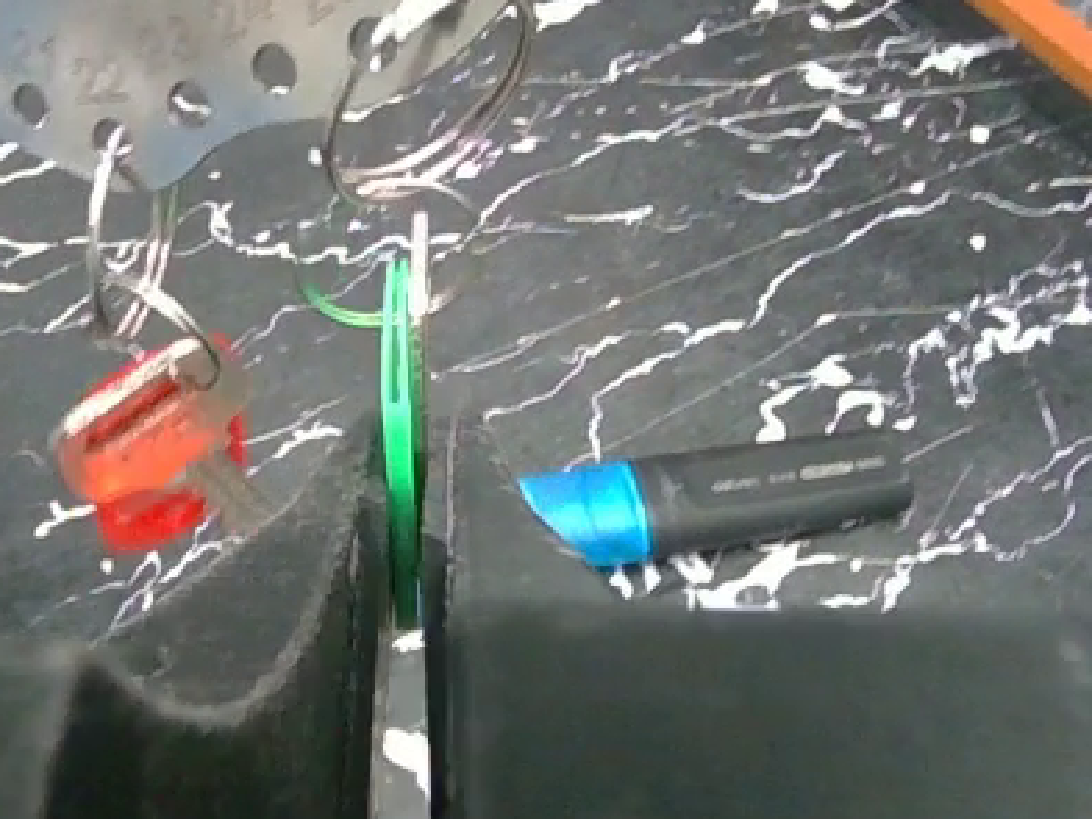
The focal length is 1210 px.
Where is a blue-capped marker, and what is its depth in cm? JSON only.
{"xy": [715, 501], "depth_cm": 30.4}
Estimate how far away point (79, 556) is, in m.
0.310
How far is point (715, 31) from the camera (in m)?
0.433
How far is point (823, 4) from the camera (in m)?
0.441
